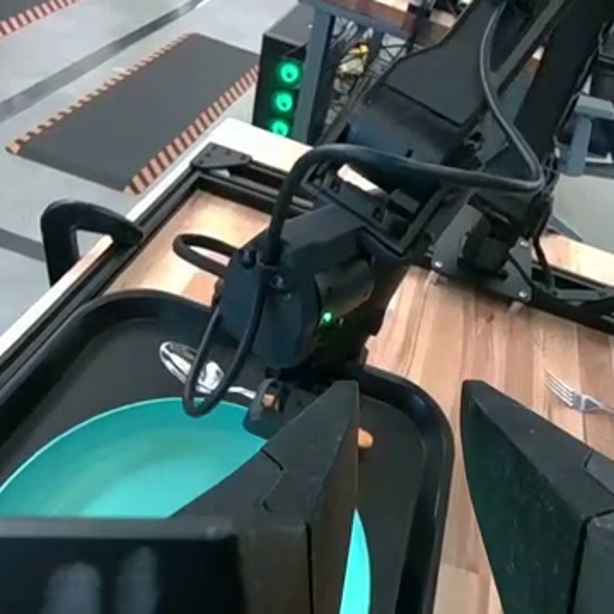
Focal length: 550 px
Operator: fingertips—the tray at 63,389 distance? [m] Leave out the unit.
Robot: 0.432
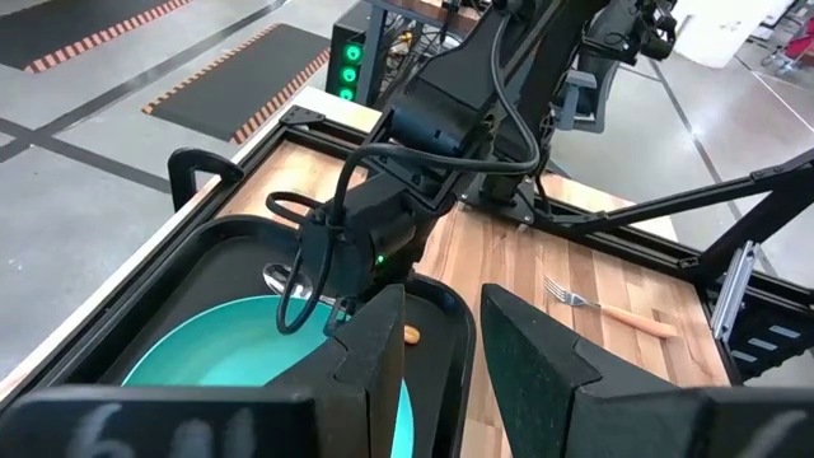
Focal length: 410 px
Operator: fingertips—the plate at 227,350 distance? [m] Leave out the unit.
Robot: 0.369
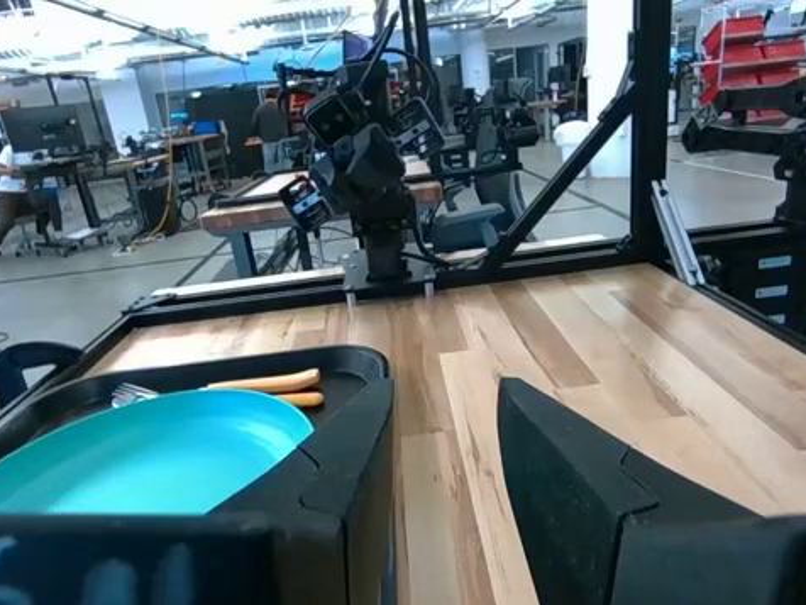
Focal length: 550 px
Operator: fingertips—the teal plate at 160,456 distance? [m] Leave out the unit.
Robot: 0.399
